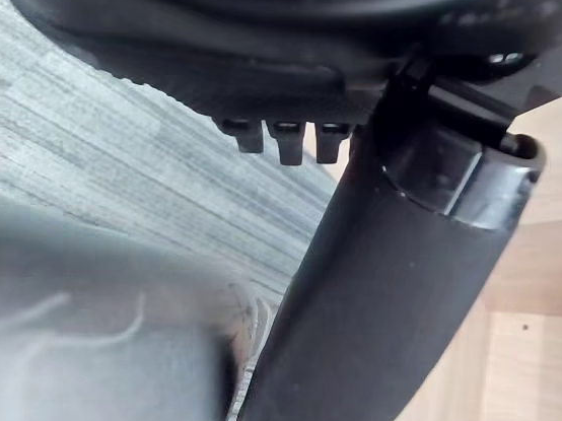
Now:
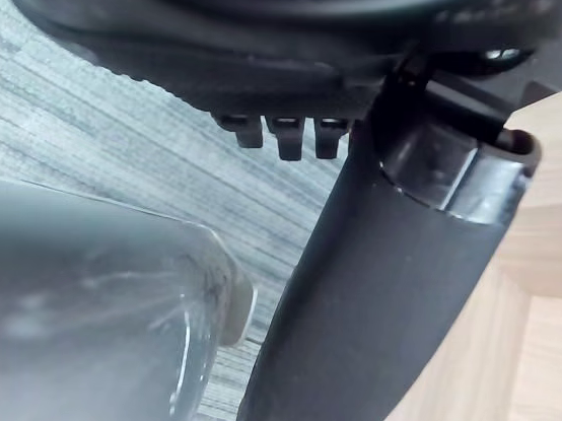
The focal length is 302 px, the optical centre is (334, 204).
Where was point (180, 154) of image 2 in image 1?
[165, 184]
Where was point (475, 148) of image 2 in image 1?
on the gripper
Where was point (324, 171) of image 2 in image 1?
[301, 198]
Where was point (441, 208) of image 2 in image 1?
moved
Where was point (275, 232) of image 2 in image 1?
[256, 257]
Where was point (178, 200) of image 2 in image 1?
[162, 228]
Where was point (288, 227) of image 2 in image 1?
[269, 252]
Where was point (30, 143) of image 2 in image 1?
[19, 174]
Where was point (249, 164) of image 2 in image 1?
[232, 193]
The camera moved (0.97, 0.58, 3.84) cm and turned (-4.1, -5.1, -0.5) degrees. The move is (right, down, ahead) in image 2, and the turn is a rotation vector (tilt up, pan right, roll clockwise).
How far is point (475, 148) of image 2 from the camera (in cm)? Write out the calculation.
Match in image 1: it moves with the camera, so can't triangulate
Depth by eye: about 4.6 cm
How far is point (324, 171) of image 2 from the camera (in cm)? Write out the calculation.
Match in image 1: (301, 198)
Lens distortion: small
Without the rotation = (301, 198) rotated by (4.1, 5.1, 0.5) degrees = (328, 176)
Shift in y = 176 - 171 = 5 px, too small to triangulate
Depth by eye: about 54.5 cm
